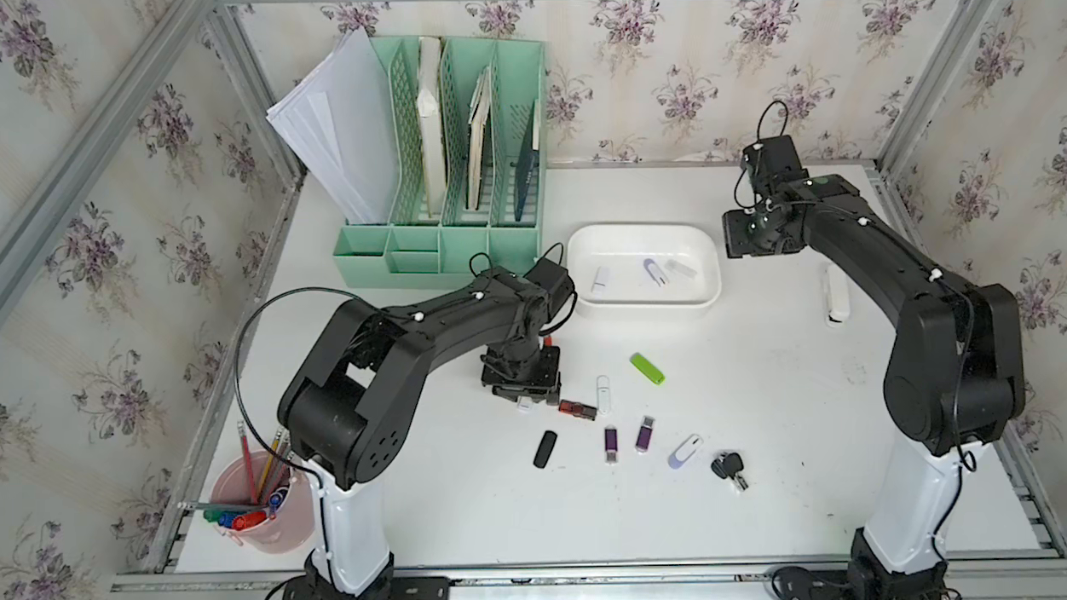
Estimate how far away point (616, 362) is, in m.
0.956
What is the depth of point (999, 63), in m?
0.977
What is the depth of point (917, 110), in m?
1.158
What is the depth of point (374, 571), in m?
0.637
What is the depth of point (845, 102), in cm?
118.5
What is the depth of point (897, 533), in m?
0.621
